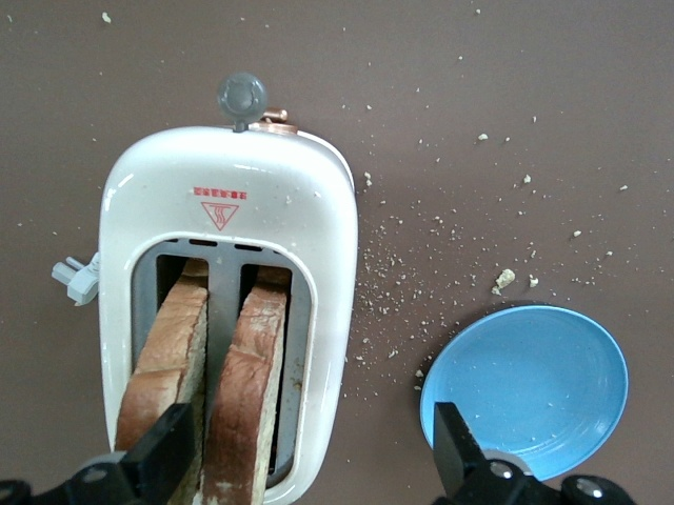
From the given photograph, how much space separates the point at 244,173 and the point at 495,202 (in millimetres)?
246

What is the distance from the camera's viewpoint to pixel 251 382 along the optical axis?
5.94 inches

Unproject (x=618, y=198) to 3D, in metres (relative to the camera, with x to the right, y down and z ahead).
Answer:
(0.243, -0.051, 0.354)

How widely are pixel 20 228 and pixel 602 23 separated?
50.5 centimetres

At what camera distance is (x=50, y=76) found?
1.031 ft

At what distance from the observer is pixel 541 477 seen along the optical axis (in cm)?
40.7

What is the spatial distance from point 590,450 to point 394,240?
0.947 feet

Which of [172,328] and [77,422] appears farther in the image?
[77,422]

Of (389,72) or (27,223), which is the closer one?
(389,72)

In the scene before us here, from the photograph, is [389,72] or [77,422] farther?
[77,422]

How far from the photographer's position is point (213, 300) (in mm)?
205

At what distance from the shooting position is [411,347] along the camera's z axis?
39.1cm

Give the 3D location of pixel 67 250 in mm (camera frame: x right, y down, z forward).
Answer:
(-238, -5, 354)

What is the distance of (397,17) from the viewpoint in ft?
1.016

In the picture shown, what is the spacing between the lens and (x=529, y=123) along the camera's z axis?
33.4 cm

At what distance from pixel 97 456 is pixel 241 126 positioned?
402 mm

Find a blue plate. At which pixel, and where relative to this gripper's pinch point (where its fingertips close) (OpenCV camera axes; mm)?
[527,384], offset (194, 64, 236)

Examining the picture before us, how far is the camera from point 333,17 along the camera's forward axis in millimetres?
309
